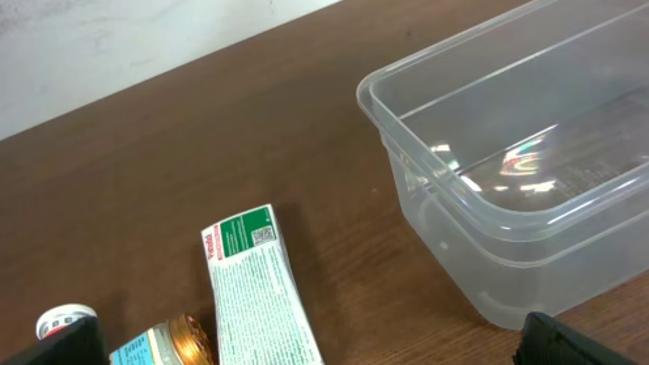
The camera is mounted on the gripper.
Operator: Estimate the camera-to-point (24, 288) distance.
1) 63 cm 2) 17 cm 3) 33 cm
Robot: 3
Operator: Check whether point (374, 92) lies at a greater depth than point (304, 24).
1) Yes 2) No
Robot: 2
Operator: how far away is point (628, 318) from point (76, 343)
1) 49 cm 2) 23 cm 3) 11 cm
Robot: 2
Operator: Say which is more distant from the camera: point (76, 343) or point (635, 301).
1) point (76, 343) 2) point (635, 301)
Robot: 2
